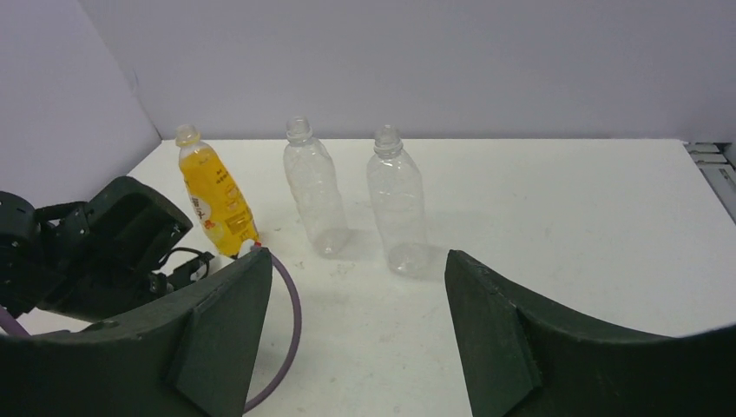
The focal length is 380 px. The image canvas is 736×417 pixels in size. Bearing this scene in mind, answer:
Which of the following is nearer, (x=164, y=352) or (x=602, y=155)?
(x=164, y=352)

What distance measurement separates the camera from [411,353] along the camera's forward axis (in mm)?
433

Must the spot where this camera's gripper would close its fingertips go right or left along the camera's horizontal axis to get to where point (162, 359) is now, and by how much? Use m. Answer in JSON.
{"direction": "left", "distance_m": 0.035}

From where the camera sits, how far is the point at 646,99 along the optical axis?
622 mm

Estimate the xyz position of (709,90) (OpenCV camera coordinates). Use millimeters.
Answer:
(548, -186, 592)

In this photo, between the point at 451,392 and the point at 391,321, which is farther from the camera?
the point at 391,321

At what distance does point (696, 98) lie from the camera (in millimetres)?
604

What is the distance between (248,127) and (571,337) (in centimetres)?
88.8

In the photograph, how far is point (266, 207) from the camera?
68.1cm

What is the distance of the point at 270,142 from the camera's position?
86.4 centimetres

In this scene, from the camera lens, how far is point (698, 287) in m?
0.438

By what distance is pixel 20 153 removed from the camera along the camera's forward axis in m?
0.661

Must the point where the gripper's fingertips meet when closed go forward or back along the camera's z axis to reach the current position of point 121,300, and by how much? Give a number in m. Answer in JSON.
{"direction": "forward", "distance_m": 0.169}

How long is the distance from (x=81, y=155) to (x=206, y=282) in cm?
85.9

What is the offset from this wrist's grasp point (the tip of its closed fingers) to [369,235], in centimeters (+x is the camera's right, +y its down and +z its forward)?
(0.9, 2.5, 43.7)

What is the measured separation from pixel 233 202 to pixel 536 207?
1.487 ft

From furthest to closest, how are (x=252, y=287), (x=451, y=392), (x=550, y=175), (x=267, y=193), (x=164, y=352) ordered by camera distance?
(x=267, y=193)
(x=550, y=175)
(x=451, y=392)
(x=252, y=287)
(x=164, y=352)

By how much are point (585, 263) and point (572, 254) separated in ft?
0.062

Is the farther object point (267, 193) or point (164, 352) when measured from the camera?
point (267, 193)

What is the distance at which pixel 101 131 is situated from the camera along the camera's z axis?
0.804 m

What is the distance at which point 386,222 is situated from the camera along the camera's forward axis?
46.4cm

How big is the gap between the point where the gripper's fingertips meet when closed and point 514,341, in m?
0.076

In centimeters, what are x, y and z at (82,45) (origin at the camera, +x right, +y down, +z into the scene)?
(-57.4, -32.9, 75.4)

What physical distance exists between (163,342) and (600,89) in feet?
2.440

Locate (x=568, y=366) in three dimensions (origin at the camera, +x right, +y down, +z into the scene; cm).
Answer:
(3.4, 2.6, 6.2)

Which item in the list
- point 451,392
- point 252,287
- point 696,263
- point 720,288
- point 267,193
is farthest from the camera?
point 267,193

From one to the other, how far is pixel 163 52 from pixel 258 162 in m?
0.304
